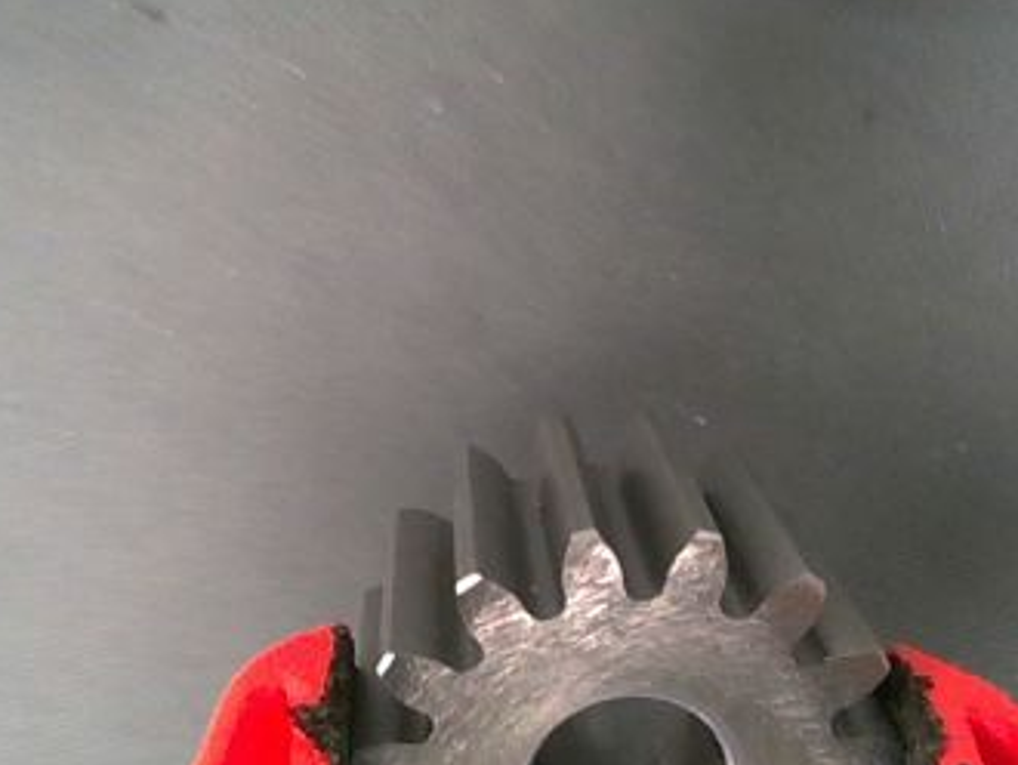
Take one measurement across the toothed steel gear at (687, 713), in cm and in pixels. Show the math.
Actual span ≈ 3.9 cm
Endpoints: (366, 705), (878, 718)
Span in pixels = √((878 − 366)² + (718 − 705)²) = 512 px
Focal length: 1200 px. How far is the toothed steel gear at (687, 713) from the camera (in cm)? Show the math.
Depth = focal length × actual span / span in pixels = 1200 × 3.9 / 512 = 9.1 cm
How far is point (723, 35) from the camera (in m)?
0.135
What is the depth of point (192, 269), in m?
0.145
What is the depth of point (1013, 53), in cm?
13.5
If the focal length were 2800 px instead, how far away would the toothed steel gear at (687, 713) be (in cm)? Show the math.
Depth = focal length × actual span / span in pixels = 2800 × 3.9 / 512 = 21.3 cm
